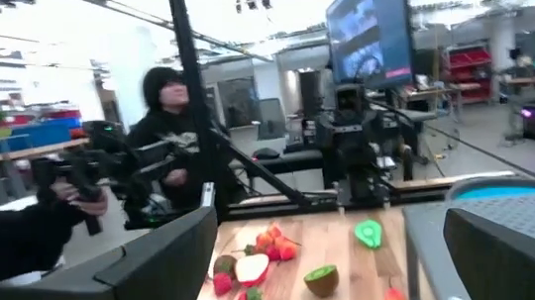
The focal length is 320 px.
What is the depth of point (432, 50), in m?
4.782
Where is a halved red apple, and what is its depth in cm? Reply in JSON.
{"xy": [252, 264], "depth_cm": 53.8}
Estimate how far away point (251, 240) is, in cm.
70.5
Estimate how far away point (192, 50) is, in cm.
74.5
